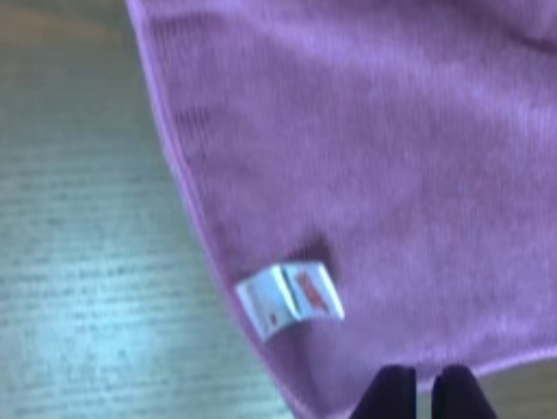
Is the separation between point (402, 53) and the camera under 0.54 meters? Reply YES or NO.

YES

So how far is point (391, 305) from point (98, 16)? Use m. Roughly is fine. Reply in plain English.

I'd say 0.13 meters.

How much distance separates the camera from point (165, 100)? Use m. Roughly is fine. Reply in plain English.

Maybe 0.23 meters.

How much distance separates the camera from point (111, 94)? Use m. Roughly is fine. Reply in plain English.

It's 0.22 meters away.

